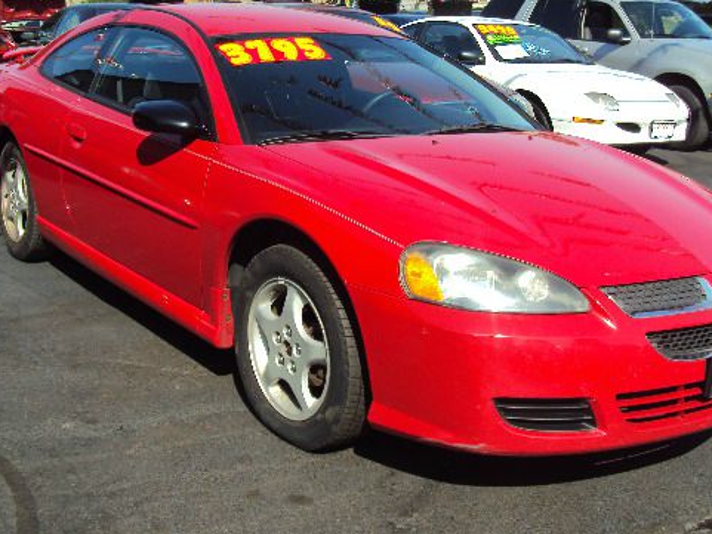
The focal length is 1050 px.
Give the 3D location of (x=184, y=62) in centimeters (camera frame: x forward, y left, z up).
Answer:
(447, 73, 87)

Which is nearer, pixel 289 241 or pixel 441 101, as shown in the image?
pixel 289 241

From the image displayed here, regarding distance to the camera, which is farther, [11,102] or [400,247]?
[11,102]

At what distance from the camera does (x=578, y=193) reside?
3638 millimetres

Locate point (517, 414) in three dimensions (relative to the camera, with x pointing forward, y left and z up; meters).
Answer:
(3.09, -0.48, -0.44)

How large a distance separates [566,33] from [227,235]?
10279 millimetres

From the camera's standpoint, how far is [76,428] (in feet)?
12.5

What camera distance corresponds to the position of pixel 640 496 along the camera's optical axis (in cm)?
332

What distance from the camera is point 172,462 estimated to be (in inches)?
140

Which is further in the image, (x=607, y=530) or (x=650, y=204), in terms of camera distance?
(x=650, y=204)

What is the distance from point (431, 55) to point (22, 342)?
7.65 feet

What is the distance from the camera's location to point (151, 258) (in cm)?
438

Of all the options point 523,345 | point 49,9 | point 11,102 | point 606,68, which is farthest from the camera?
point 49,9

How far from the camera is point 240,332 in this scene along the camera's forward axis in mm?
3856

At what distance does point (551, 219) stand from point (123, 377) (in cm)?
194

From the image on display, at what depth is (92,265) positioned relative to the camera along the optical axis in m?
4.93

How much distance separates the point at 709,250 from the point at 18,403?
2.60 meters

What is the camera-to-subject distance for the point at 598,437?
310 centimetres

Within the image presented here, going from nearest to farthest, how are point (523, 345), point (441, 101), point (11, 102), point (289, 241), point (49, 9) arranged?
point (523, 345) → point (289, 241) → point (441, 101) → point (11, 102) → point (49, 9)

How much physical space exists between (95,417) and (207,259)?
2.34ft

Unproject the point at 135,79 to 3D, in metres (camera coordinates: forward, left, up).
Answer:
(4.80, 1.01, 0.86)

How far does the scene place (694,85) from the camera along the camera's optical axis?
11.6m

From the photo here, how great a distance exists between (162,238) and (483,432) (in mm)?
1759
